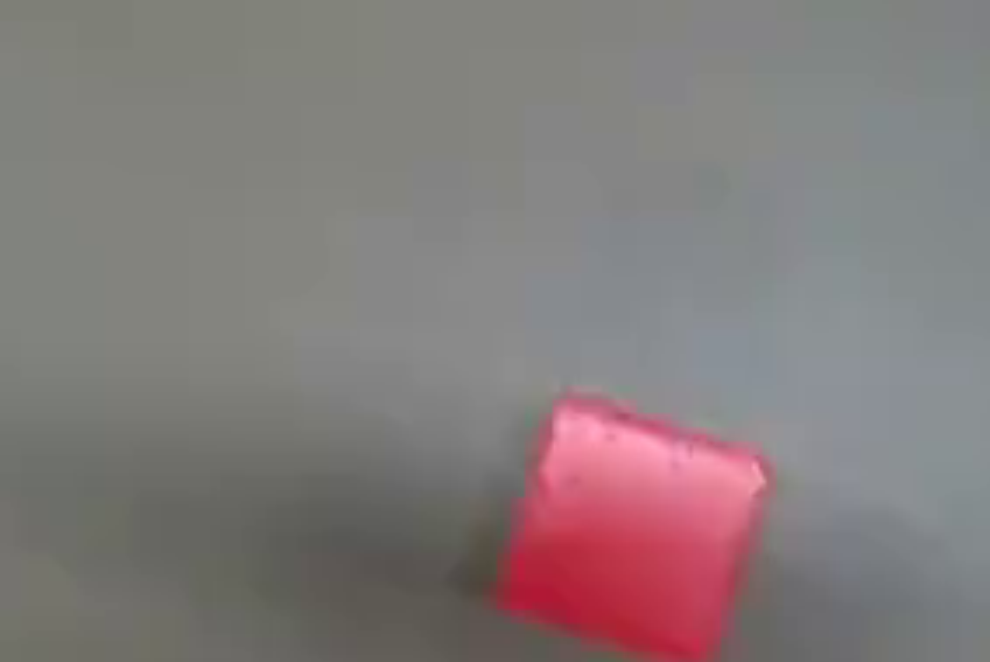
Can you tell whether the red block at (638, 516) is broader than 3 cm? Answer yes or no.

Yes

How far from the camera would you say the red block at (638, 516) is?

29.9 cm from the camera.

